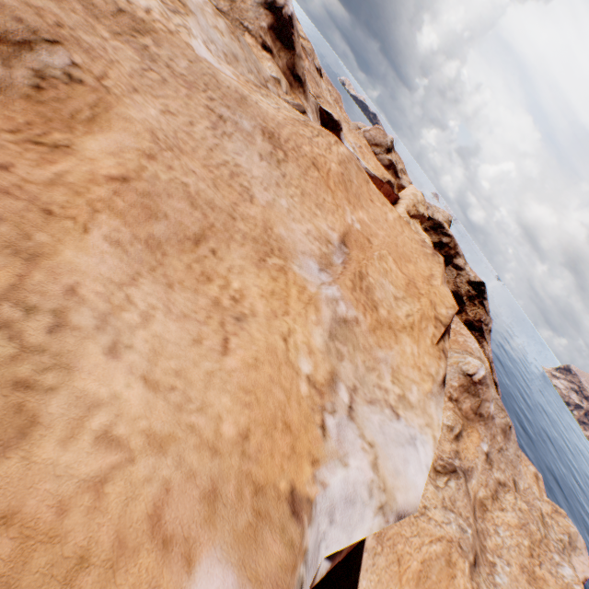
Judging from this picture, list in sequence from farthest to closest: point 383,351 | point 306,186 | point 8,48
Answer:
point 306,186 > point 383,351 > point 8,48

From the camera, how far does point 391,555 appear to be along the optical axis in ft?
41.5

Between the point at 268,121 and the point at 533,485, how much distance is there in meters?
29.1

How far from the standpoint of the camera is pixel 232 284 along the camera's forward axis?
14.5 ft

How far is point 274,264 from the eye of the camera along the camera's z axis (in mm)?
5309

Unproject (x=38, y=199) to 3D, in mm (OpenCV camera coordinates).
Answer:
(-2682, -997, 3082)

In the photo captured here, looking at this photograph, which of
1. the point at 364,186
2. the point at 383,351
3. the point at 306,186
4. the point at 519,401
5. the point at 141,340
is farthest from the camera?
the point at 519,401

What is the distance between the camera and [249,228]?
546cm

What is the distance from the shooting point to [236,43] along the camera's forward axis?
10164mm

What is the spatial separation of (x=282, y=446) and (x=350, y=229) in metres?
5.47

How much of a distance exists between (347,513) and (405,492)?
4.19 ft

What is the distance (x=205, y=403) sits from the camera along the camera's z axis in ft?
8.49

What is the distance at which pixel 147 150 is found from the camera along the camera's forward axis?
445 cm

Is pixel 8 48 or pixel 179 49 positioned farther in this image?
pixel 179 49

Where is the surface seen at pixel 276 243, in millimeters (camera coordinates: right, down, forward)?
(-343, -978, 5637)

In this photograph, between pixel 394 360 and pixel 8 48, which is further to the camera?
pixel 394 360

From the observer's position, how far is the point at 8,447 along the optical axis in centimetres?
171

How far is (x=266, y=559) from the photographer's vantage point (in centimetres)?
227

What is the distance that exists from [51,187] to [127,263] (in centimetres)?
115

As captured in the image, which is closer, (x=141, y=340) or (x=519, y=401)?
(x=141, y=340)

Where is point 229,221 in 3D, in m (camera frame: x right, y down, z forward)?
(-1.13, -1.27, 5.13)

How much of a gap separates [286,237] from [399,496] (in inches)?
183

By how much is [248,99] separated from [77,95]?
13.5ft
